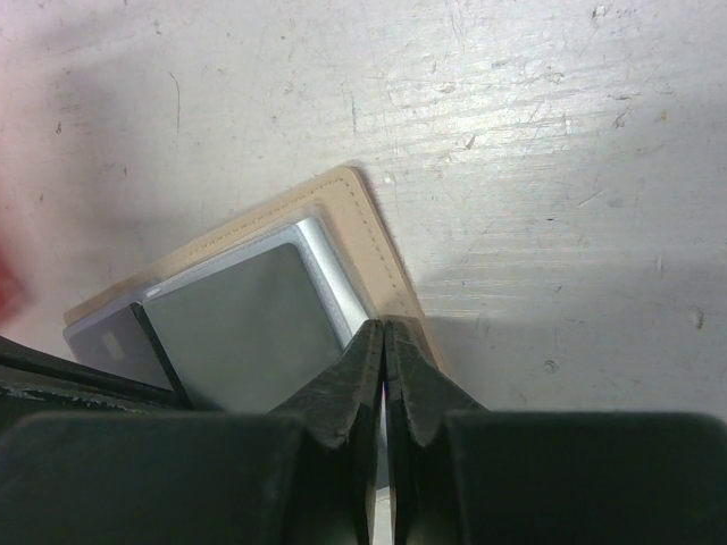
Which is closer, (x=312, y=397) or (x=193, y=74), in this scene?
(x=312, y=397)

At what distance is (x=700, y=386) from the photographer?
0.117 meters

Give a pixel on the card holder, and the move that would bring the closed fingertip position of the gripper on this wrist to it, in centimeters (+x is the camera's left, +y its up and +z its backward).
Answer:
[365,226], offset (0.6, 3.2, 0.1)

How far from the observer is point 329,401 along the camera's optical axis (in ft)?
0.275

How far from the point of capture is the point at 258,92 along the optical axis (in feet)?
0.513

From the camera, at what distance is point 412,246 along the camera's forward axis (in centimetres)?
14.4

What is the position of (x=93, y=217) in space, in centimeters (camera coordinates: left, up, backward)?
(10.9, 2.2, -20.5)

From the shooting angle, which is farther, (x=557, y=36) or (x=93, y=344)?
(x=93, y=344)

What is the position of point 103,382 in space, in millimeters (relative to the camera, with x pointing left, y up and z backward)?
(81, -34, -159)

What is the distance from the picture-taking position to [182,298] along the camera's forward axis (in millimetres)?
180

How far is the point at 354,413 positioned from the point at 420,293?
0.073 metres

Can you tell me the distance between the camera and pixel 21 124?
21.3cm

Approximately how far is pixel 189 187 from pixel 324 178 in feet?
0.187

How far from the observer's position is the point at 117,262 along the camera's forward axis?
0.205m

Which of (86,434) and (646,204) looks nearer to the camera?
(86,434)

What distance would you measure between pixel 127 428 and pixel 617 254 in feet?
0.386

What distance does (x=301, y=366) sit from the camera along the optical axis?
0.165m

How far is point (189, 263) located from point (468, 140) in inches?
4.30
